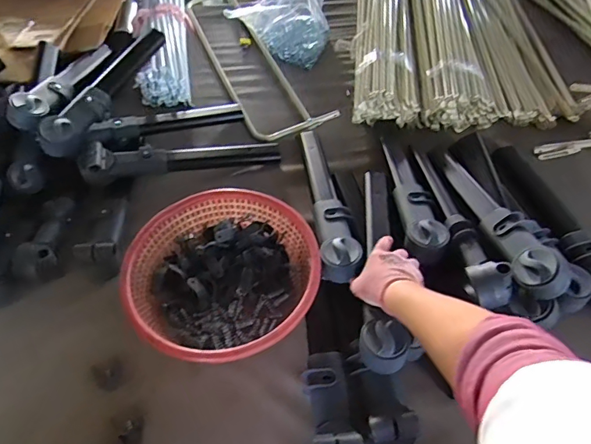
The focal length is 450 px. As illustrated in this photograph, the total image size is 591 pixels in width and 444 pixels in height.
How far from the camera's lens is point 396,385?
63.4 centimetres

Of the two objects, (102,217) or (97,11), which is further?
(97,11)

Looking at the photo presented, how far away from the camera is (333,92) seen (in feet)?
3.603

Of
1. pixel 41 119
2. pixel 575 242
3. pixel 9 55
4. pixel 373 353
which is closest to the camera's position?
pixel 373 353

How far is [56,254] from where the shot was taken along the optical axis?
796 millimetres

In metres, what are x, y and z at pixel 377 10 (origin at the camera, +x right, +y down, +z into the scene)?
(0.209, -0.540, 1.144)

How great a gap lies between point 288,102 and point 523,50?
0.585m

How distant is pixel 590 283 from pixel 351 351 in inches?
15.50

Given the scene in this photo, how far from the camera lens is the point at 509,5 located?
1232mm

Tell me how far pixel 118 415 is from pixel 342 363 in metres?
0.345

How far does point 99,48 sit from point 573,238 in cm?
112.2

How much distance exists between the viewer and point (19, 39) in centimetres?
112.7

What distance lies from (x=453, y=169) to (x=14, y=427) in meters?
0.999

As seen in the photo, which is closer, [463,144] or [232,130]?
[463,144]

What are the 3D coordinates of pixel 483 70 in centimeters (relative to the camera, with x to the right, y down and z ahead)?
(42.6, -34.3, 101.5)

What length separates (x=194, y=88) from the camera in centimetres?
111.7

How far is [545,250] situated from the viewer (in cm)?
63.1

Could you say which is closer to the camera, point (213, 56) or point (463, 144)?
point (463, 144)

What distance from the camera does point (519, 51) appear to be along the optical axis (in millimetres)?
1081

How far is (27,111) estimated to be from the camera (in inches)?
33.67

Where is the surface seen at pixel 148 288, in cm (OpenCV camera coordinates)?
(-24.6, 11.1, 74.7)

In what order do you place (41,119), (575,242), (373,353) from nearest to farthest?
(373,353) → (575,242) → (41,119)

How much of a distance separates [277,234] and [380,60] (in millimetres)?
491
